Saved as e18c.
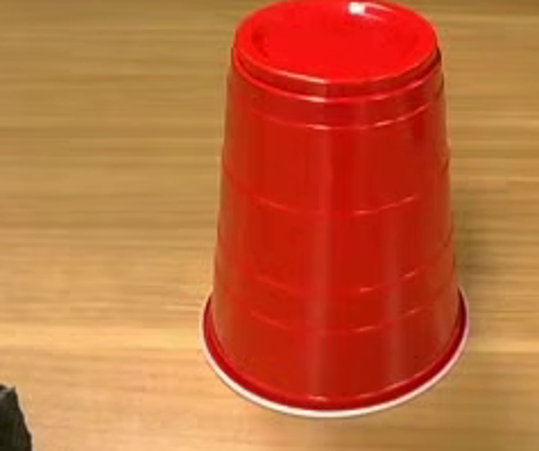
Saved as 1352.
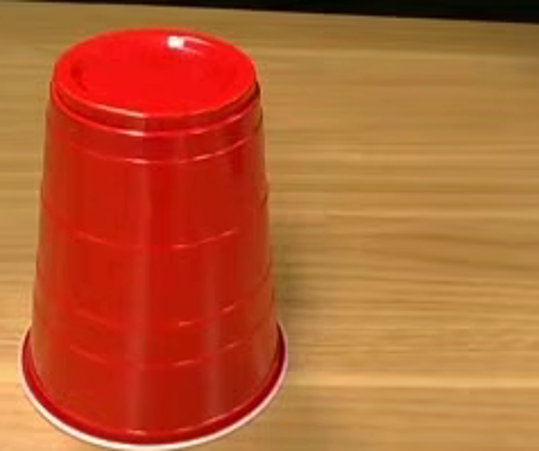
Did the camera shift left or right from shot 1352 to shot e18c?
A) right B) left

B

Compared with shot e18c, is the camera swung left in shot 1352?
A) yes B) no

B

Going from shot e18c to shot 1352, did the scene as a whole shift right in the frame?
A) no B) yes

A

